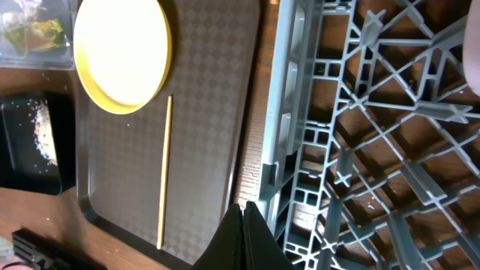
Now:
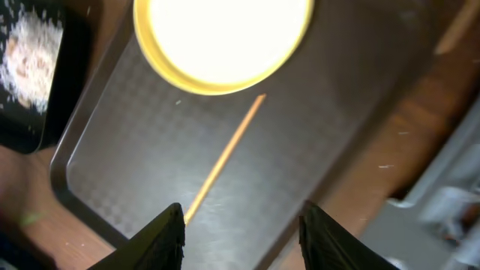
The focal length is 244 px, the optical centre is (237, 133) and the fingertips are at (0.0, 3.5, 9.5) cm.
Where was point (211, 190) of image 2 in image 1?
[168, 182]
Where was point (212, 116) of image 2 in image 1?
[150, 126]
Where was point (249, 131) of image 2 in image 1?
[173, 127]
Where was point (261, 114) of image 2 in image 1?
[175, 112]
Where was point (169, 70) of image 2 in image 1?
[114, 105]
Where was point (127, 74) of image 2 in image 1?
[96, 119]
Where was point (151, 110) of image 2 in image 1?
[117, 138]
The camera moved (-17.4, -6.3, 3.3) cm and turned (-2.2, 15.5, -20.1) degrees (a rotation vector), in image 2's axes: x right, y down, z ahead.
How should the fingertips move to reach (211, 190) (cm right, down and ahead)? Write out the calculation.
In image 1: (168, 182)
Lens distortion: small
Without the rotation = (168, 182) rotated by (2.2, -15.5, 20.1) degrees = (77, 136)
Parallax in x = 77 - 211 = -134 px
Pixels from centre = 77 - 237 = -160 px
Depth = (focal length * move right - pixels from centre * move ahead) / parallax = (244 * (-17.4) - (-160) * 3.3) / (-134) = (-4245.6 - (-528)) / (-134) = -3717.6 / (-134) = 27.7 cm
Right of the camera = (x - centre x) * depth / focal length = (211 - 237) * 27.7 / 244 = -3.0 cm
Down from the camera = (y - centre y) * depth / focal length = (190 - 133) * 27.7 / 244 = 6.5 cm
Offset = (right, down, depth) - fingertips = (-3.0, 6.5, 27.7) - (0.0, 3.5, 9.5) = (-3.0, 3.0, 18.2) cm
If I closed now, would that point be between the fingertips? no
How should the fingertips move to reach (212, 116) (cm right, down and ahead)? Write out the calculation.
In image 1: (150, 126)
Lens distortion: small
Without the rotation = (150, 126) rotated by (2.2, -15.5, 20.1) degrees = (77, 68)
Parallax in x = 77 - 212 = -135 px
Pixels from centre = 77 - 237 = -160 px
Depth = (focal length * move right - pixels from centre * move ahead) / parallax = (244 * (-17.4) - (-160) * 3.3) / (-135) = (-4245.6 - (-528)) / (-135) = -3717.6 / (-135) = 27.5 cm
Right of the camera = (x - centre x) * depth / focal length = (212 - 237) * 27.5 / 244 = -2.8 cm
Down from the camera = (y - centre y) * depth / focal length = (116 - 133) * 27.5 / 244 = -1.9 cm
Offset = (right, down, depth) - fingertips = (-2.8, -1.9, 27.5) - (0.0, 3.5, 9.5) = (-2.8, -5.4, 18.0) cm
If I closed now, would that point be between the fingertips? no
